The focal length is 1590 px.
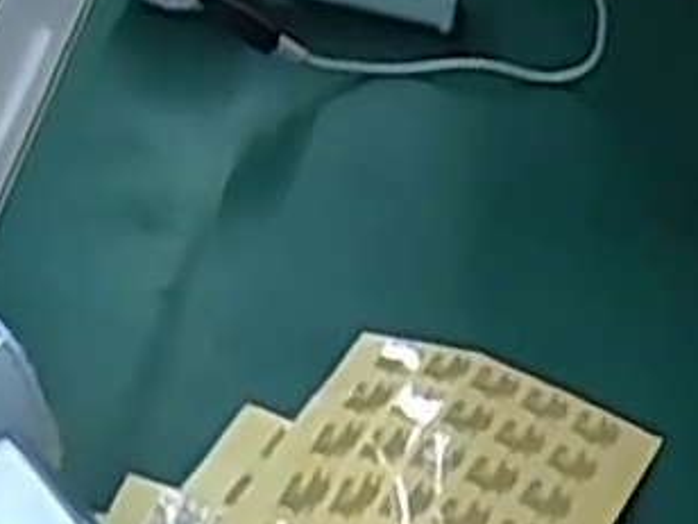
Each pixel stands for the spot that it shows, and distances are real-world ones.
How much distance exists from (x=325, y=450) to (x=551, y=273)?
0.220 metres

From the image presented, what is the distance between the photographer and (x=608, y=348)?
0.684 m

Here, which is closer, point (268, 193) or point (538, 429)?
point (538, 429)

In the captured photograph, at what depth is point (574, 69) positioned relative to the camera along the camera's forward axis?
0.649 meters

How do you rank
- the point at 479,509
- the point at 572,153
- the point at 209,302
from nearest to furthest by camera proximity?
the point at 479,509 → the point at 209,302 → the point at 572,153

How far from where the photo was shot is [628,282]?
2.178 feet

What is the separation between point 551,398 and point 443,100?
0.189 m

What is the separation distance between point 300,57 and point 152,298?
15.1cm

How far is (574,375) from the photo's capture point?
27.62 inches

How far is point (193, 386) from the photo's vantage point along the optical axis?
0.522 metres

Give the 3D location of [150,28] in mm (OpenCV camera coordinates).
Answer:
(-86, -101, 686)

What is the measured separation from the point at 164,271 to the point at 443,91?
0.542ft

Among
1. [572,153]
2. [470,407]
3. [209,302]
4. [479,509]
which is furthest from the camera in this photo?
[572,153]

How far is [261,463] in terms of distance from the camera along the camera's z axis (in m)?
0.476

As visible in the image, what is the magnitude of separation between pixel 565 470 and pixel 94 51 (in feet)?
1.050

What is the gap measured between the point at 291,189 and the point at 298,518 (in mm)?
180

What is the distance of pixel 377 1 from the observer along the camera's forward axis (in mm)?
675

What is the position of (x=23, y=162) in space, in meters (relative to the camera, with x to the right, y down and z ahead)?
(-0.128, -0.039, 0.627)

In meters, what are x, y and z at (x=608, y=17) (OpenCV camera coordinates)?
(0.103, -0.097, 0.621)

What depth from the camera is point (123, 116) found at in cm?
64.9

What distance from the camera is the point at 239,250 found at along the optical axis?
580 mm

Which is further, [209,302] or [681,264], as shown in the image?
[681,264]

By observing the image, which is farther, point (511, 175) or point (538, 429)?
point (511, 175)
